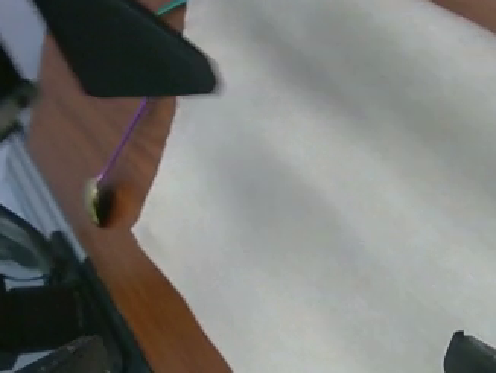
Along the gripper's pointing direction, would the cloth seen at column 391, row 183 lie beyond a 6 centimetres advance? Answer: yes
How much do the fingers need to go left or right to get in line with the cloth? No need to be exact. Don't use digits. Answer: right by five centimetres
